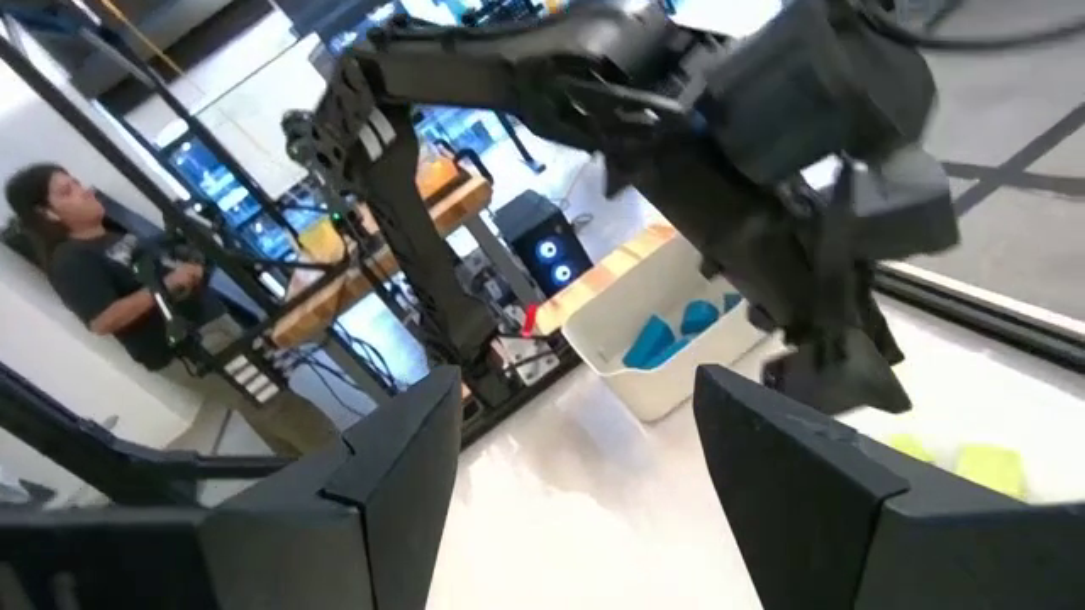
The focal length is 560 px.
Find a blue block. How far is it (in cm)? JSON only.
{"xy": [702, 310], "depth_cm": 59.3}
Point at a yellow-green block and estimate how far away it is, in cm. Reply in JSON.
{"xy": [989, 465], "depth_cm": 32.6}
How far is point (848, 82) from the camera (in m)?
0.203
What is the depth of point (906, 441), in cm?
39.3
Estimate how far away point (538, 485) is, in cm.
56.8
